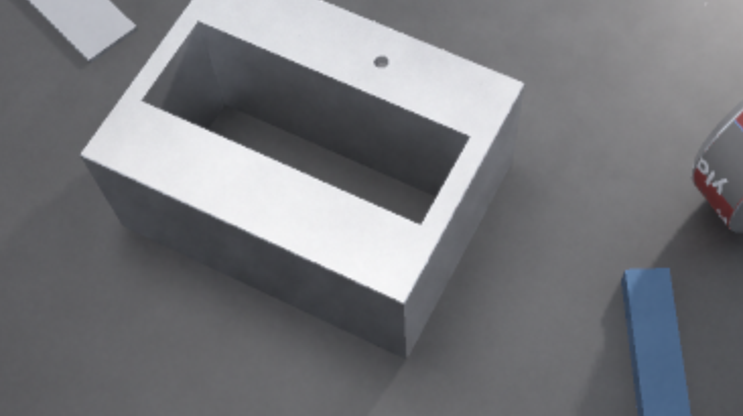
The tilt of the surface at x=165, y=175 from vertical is 90°.
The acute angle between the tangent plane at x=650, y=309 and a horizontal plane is 0°.
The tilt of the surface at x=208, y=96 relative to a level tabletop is 90°.
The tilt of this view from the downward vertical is 28°.
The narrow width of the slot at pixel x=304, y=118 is 0.045 m.
